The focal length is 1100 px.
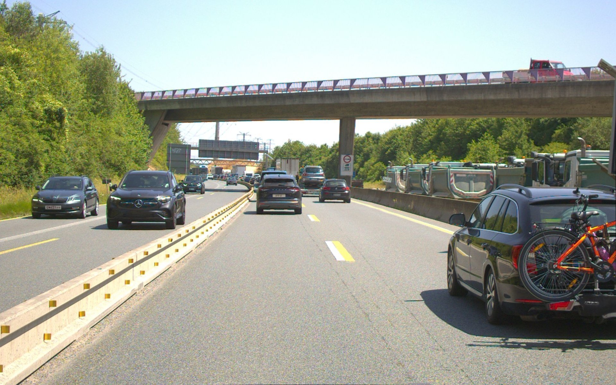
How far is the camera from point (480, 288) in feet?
42.2

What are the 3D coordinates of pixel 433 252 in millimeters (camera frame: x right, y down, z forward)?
(2555, 1286, 22061)

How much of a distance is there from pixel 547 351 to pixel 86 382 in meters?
4.09

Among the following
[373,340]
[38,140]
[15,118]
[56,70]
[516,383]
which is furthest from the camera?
[56,70]

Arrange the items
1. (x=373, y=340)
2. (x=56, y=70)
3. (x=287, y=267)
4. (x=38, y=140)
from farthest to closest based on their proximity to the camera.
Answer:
(x=56, y=70)
(x=38, y=140)
(x=287, y=267)
(x=373, y=340)

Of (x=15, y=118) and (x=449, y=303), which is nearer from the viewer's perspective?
(x=449, y=303)

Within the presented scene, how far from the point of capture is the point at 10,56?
57.6 metres

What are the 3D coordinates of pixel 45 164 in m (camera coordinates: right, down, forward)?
(-13.05, -1.20, 55.03)

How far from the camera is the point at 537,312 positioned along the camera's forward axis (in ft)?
32.7

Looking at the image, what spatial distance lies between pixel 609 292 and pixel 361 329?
2598 millimetres

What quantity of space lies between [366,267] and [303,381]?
33.9 ft

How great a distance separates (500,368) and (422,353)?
0.92 meters

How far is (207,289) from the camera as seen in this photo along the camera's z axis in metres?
14.6

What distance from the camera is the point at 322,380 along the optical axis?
330 inches

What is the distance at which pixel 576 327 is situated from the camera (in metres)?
9.36

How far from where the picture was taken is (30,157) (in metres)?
53.0

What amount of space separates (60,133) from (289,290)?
46510 millimetres

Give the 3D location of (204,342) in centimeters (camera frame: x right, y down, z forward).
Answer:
(-92, 139, 999)

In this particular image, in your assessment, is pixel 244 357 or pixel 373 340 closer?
pixel 244 357

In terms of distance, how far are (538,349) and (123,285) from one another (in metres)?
4.86

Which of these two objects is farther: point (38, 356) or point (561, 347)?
point (561, 347)

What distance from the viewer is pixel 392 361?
9.17 meters

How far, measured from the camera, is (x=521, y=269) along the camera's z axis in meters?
9.54
